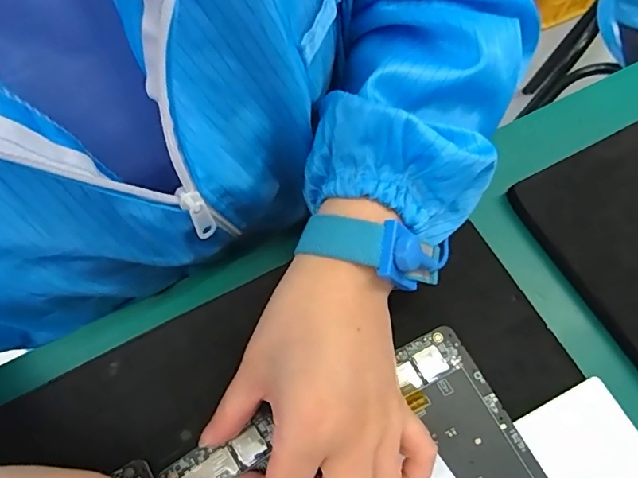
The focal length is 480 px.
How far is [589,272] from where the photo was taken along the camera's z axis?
1.003ft

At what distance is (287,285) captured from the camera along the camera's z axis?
22.4cm

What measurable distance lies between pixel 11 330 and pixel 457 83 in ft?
0.94

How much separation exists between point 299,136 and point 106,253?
0.11m

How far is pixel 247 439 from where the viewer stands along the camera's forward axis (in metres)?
0.24

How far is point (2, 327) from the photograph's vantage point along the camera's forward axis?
276 millimetres

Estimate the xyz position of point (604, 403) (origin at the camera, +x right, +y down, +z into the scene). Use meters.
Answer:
(0.154, 0.090, 0.252)

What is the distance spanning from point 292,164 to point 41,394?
18.3 cm

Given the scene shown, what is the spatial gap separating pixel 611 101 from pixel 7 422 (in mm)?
858

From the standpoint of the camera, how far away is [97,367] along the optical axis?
0.851ft

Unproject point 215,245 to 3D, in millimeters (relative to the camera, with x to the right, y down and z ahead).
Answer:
(-59, 5, 271)

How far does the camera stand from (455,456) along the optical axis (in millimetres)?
238

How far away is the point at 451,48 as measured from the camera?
250 millimetres

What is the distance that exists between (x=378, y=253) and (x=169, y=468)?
0.16 metres

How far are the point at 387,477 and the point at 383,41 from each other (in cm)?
21.7

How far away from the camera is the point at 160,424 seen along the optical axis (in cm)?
25.7

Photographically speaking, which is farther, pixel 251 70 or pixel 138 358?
pixel 138 358

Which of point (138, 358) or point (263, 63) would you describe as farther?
point (138, 358)

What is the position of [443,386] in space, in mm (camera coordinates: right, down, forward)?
(67, 81, 254)

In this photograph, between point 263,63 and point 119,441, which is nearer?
point 263,63

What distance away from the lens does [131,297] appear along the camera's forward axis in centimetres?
28.2
